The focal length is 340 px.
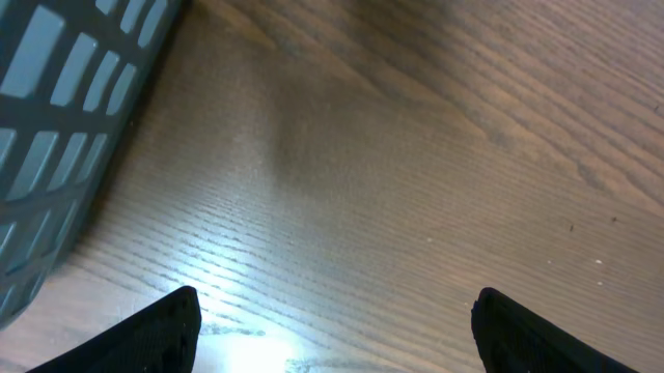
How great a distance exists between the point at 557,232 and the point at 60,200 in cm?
31.8

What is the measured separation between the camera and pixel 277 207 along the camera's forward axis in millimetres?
228

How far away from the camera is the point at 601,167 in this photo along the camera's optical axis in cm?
26.1

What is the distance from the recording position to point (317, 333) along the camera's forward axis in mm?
239

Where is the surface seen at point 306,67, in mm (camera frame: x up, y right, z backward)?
(79, -18, -224)

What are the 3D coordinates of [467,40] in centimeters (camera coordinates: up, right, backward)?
(10.4, 9.5, -23.8)

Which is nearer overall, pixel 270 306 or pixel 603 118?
pixel 270 306

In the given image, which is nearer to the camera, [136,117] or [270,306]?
[136,117]

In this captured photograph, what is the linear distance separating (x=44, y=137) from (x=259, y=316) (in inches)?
6.51

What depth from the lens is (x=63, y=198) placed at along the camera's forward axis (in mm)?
153

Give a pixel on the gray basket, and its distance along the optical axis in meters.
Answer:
(47, 124), 0.115 meters

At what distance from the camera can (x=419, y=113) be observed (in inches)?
9.33

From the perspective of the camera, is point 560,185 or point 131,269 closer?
point 131,269

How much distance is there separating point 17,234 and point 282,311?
0.15m

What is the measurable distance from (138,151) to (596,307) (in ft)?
1.19

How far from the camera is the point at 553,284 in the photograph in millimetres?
263

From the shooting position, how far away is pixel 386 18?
229 mm

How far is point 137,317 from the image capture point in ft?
0.24
